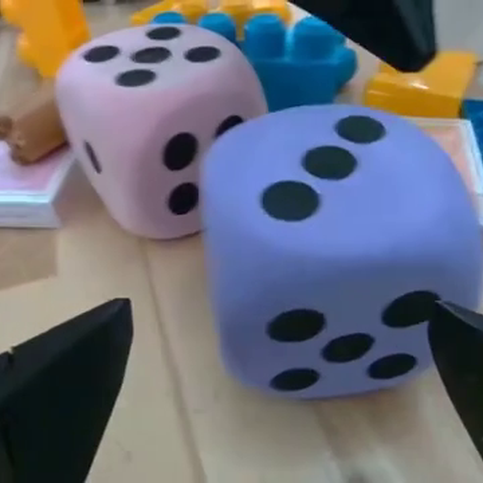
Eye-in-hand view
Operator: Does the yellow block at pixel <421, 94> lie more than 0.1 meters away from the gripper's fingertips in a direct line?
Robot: Yes
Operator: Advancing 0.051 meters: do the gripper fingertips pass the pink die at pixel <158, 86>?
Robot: No
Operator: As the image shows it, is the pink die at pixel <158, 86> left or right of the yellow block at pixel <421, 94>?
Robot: left
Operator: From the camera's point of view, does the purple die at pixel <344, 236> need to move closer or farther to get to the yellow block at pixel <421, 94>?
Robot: farther
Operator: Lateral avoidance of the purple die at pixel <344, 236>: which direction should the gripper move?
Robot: left
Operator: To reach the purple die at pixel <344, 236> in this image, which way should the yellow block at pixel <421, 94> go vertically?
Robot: down
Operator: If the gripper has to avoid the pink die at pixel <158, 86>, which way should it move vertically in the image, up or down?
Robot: down
